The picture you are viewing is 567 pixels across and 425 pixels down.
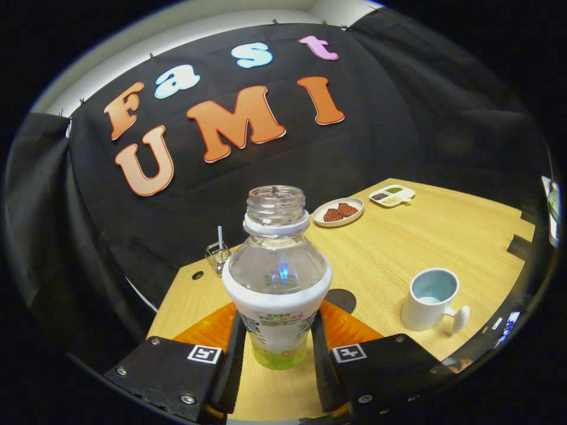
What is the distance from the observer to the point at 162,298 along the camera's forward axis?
31.71 inches

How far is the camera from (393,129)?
34.74 inches

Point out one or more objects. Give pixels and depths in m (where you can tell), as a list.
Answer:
- dark round coaster (342, 299): 0.351 m
- uncapped clear plastic bottle (277, 277)
- small glass holder (217, 257)

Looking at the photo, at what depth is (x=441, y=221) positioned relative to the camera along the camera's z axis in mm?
457

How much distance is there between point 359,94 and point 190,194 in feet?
3.363

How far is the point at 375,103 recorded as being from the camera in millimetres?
825

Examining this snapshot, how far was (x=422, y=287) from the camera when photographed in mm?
242

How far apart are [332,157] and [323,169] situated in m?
0.078

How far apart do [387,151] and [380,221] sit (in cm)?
58.5

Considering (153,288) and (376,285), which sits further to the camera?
(153,288)

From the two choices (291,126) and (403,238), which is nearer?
(403,238)

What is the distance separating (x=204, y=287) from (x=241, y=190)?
0.458 meters

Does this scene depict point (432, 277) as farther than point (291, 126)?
No

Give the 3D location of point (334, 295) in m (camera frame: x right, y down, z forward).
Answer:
(0.111, 0.202, 0.370)

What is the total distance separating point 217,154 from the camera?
2.371ft

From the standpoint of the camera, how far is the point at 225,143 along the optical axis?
2.363ft

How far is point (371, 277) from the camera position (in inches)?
15.10

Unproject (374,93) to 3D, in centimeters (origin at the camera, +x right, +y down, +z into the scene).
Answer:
(51.9, -78.5, 80.9)
